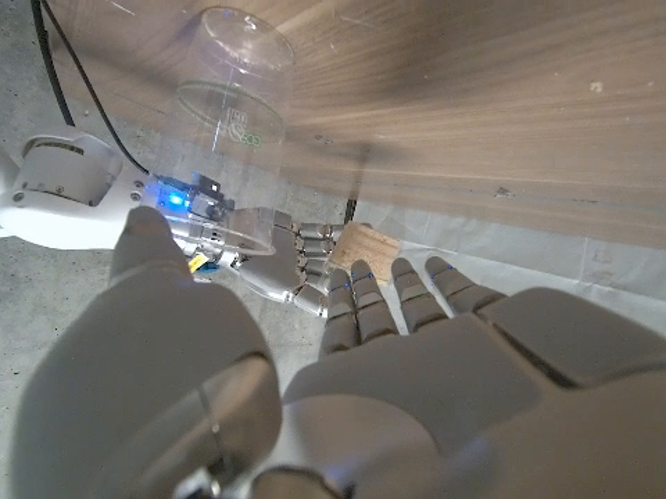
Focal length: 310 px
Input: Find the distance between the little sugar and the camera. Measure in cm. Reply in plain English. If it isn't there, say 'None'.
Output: None
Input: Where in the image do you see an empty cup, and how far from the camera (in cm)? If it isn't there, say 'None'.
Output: (236, 125), 18.8 cm
